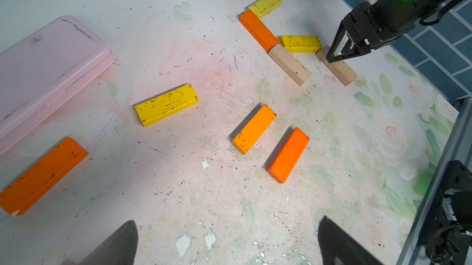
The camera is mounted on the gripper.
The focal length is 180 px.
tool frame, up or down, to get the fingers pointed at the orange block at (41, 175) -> Down.
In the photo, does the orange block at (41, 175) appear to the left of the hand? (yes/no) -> Yes.
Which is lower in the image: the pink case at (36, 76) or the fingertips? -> The fingertips.
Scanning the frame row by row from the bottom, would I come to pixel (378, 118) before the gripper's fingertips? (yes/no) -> No.
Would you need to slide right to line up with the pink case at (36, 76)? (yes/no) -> No.
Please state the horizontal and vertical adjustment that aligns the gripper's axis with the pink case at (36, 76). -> Left by 24.4 centimetres, up by 2.6 centimetres.
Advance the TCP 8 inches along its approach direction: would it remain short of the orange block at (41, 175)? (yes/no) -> No.
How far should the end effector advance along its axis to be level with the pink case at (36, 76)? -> About 17.0 centimetres.
